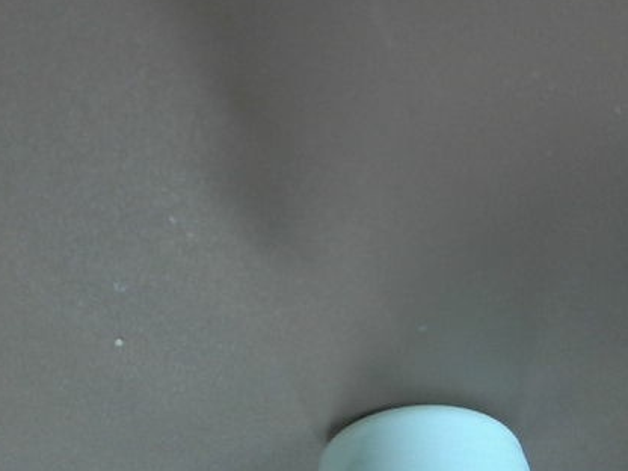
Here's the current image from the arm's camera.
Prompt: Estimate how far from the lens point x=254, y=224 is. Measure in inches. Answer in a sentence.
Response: Seen from the camera, point x=254, y=224 lies at a depth of 5.7 in.

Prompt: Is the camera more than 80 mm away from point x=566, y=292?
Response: Yes

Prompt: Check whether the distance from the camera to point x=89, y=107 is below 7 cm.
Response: No

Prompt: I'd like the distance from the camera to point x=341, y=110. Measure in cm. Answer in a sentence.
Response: The range from the camera to point x=341, y=110 is 12.4 cm.

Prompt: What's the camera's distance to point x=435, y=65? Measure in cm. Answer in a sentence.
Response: Relative to the camera, point x=435, y=65 sits at a depth of 11.7 cm.

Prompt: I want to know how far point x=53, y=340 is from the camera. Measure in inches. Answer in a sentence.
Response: Point x=53, y=340 sits 6.8 in from the camera.

